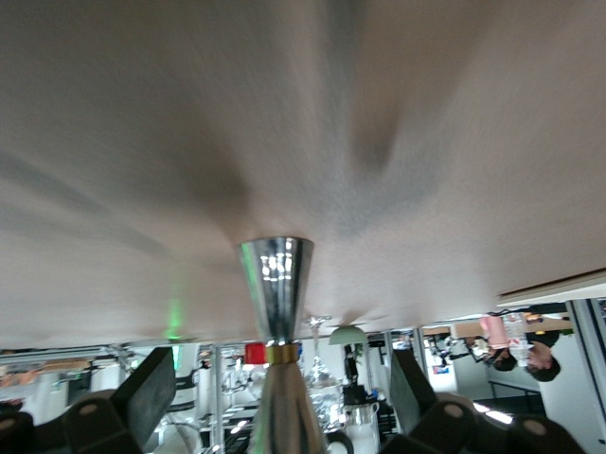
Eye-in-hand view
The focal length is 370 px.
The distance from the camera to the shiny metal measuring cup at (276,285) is 17.8 cm.
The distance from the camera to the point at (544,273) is 37.3 cm.
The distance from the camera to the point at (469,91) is 7.9 cm.
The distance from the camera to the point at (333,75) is 7.1 cm.
